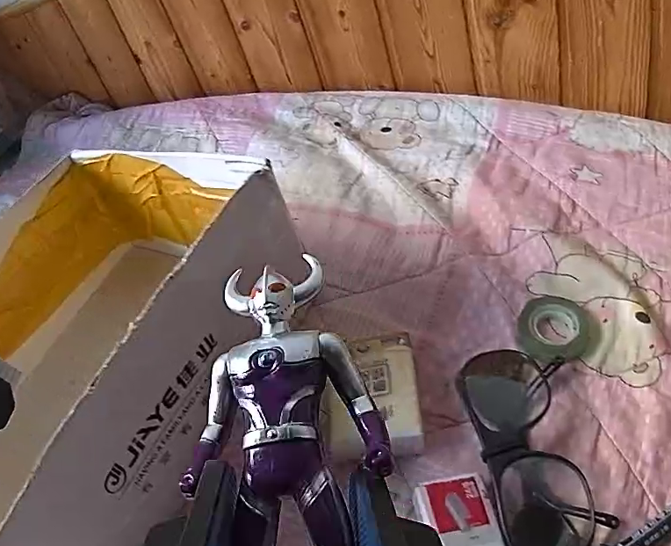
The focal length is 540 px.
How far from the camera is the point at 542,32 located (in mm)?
460

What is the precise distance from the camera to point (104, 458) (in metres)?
0.238

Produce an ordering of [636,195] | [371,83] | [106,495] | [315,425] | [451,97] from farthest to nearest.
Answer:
[371,83] > [451,97] > [636,195] > [106,495] > [315,425]

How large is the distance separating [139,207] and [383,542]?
40.9 centimetres

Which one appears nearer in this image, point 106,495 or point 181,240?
point 106,495

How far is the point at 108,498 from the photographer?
0.801ft

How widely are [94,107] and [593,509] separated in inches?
32.70

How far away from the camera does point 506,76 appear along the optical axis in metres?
0.515

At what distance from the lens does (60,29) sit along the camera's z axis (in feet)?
2.222

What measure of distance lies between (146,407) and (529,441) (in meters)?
0.214

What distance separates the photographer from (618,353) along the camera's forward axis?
0.311 meters

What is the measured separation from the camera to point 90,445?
23.0 centimetres

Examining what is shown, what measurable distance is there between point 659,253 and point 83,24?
2.465 feet

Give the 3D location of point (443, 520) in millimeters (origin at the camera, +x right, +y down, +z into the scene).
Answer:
(56, 121, 246)

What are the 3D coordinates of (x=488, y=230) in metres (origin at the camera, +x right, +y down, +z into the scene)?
(0.118, -0.034, 0.406)

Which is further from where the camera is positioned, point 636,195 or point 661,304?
point 636,195

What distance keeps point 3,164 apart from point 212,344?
2.424 ft

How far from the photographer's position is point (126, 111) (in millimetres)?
700

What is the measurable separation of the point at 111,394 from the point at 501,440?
201 millimetres

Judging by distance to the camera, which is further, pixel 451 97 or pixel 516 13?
pixel 451 97

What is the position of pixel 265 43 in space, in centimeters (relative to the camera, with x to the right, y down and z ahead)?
(-7.7, -27.4, 59.9)

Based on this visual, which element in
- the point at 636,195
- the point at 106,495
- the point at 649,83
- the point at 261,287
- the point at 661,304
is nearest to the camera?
the point at 261,287

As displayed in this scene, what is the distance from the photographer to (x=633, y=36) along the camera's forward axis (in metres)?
0.417
